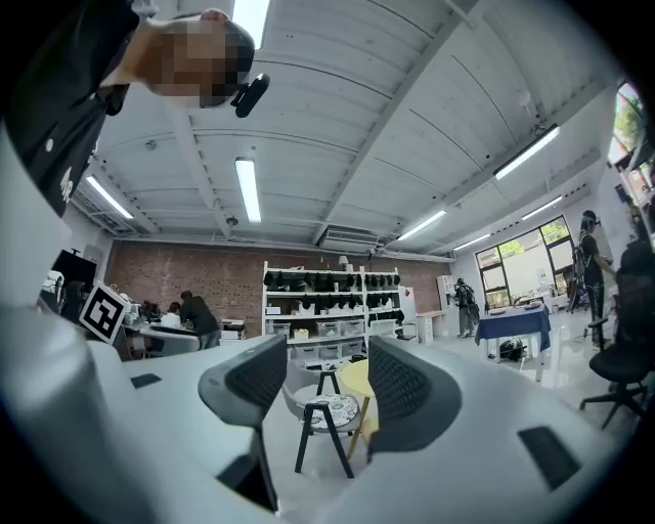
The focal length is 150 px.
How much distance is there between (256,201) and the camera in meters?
1.926

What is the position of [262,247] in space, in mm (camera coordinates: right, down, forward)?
(-1512, -325, 3500)

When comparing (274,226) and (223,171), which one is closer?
(223,171)

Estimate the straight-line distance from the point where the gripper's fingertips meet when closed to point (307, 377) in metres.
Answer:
1.276

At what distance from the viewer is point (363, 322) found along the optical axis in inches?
118.82

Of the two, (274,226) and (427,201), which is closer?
(427,201)

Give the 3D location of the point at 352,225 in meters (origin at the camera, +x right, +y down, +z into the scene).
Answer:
(0.563, -0.757, 3.245)

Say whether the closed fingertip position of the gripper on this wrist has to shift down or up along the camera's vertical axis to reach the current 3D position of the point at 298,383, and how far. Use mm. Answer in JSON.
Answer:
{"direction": "down", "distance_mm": 847}

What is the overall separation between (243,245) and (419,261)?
5509mm

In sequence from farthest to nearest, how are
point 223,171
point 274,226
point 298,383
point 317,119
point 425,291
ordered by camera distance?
1. point 425,291
2. point 274,226
3. point 223,171
4. point 317,119
5. point 298,383

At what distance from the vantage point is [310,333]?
3.043 meters

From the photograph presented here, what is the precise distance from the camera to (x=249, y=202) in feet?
6.325

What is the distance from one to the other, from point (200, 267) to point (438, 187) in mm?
5087

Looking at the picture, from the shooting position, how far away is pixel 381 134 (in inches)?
50.16

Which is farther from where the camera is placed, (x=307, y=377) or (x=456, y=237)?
(x=456, y=237)

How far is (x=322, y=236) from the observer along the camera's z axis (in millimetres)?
3580

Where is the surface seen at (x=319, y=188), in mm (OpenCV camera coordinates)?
(-105, -1159, 2350)

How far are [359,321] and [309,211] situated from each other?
7.799 feet

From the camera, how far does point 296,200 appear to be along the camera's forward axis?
8.435ft

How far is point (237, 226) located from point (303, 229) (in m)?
1.531

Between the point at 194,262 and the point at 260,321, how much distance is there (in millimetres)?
2047

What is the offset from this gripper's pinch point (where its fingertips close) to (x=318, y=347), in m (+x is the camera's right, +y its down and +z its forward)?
(-0.132, 1.553, 2.537)

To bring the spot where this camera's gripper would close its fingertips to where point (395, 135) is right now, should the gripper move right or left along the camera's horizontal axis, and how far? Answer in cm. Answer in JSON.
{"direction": "right", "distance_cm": 82.6}

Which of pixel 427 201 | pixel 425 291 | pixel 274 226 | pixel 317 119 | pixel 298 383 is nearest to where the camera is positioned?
pixel 298 383

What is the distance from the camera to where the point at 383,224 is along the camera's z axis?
3.494 m

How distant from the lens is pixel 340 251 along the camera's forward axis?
409.6cm

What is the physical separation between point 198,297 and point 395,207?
3923mm
